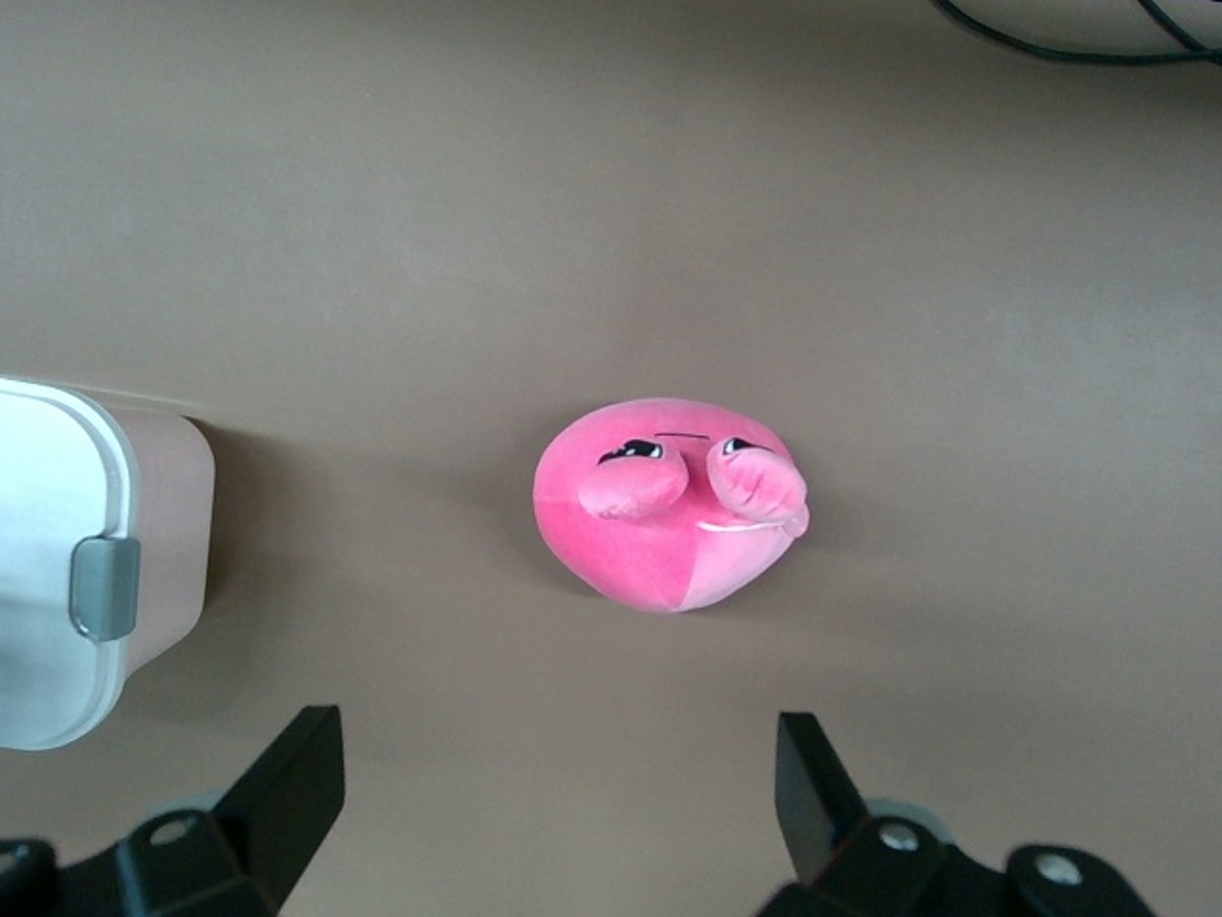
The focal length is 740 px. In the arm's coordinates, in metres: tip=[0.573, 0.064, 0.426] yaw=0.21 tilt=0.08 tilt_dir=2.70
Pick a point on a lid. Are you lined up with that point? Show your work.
Lid: at (69, 549)
Going straight down, the gripper lands at: (622, 528)
Error right in the picture ~ -0.338 m
Error up in the picture ~ -0.009 m
Picture right, in the arm's axes = (cos(yaw), sin(yaw)) = (cos(0.21), sin(0.21)) = (0.978, 0.208)
Picture up, in the arm's axes = (-sin(yaw), cos(yaw)) = (-0.208, 0.978)
Move = error right * picture right + error up * picture up = -0.338 * (0.978, 0.208) + (-0.009) * (-0.208, 0.978) = (-0.329, -0.079) m
Target = tip + move = (0.573, 0.064) + (-0.329, -0.079) = (0.244, -0.015) m
Distance to move = sqrt((-0.329)**2 + (-0.079)**2) = 0.338 m
Lined up (within 0.02 m)? 0.338 >= 0.02, so no
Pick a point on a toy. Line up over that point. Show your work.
Toy: at (669, 497)
Going straight down, the gripper lands at: (622, 528)
Error right in the picture ~ 0.027 m
Error up in the picture ~ 0.023 m
Picture right, in the arm's axes = (cos(yaw), sin(yaw)) = (cos(0.21), sin(0.21)) = (0.978, 0.208)
Picture up, in the arm's axes = (-sin(yaw), cos(yaw)) = (-0.208, 0.978)
Move = error right * picture right + error up * picture up = 0.027 * (0.978, 0.208) + 0.023 * (-0.208, 0.978) = (0.022, 0.028) m
Target = tip + move = (0.573, 0.064) + (0.022, 0.028) = (0.595, 0.092) m
Distance to move = sqrt(0.022**2 + 0.028**2) = 0.036 m
Lined up already (within 0.02 m)? 0.036 >= 0.02, so no
